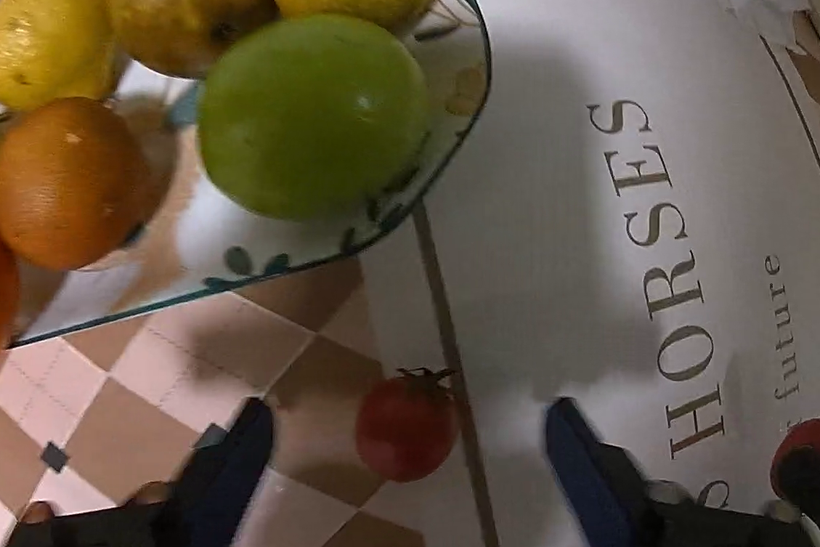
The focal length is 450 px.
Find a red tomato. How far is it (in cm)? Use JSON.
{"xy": [405, 423], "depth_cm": 11.2}
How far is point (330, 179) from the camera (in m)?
0.098
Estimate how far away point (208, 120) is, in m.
0.091
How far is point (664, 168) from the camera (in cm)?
14.9
